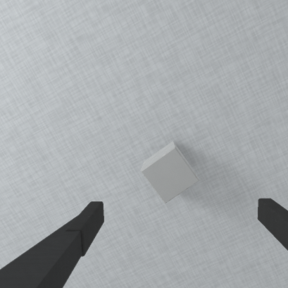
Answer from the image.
Q: How far forward until the jaws are level with the cube located at <169, 172>?
A: Approx. 72 mm.
Q: Say the move that gets the fingers lined up with the cube located at <169, 172>.
A: 5 mm to the left / 6 mm up.
